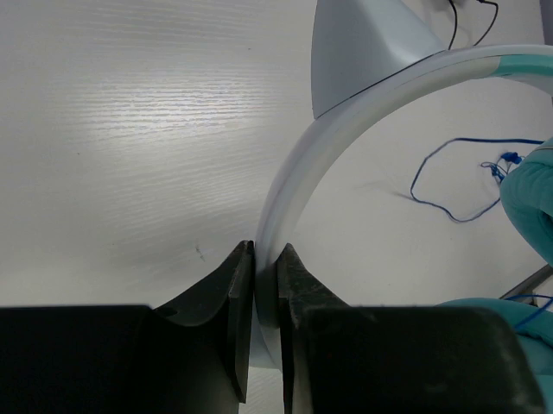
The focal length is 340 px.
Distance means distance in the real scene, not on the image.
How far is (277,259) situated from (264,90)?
20.7 centimetres

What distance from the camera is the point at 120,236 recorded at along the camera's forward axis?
22.8 cm

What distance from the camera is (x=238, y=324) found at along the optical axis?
8.9 cm

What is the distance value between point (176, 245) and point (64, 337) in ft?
0.73

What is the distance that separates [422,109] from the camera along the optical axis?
40.1cm

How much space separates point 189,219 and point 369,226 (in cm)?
18.7

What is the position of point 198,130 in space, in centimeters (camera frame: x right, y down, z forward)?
(-6.2, -6.2, 25.8)

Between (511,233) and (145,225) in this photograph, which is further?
(511,233)

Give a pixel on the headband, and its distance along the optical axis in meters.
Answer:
[298, 165], 0.114 meters

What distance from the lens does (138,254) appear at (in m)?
0.23

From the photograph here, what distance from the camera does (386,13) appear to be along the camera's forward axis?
0.11 metres

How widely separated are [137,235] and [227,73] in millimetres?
145

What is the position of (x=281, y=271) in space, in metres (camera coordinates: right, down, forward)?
(0.001, 0.019, 0.107)

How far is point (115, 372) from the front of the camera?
0.106 feet

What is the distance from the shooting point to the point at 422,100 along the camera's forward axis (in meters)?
0.40

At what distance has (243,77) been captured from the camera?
0.918 ft

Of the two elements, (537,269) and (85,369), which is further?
(537,269)

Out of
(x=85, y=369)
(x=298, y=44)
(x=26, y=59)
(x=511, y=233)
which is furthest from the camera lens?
(x=511, y=233)
